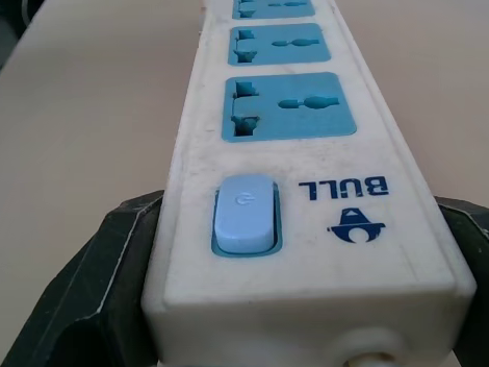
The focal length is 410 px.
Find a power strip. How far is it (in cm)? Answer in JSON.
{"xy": [286, 123], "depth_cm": 10.3}
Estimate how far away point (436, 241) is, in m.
0.070
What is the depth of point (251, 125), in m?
0.106
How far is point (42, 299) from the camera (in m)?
0.059
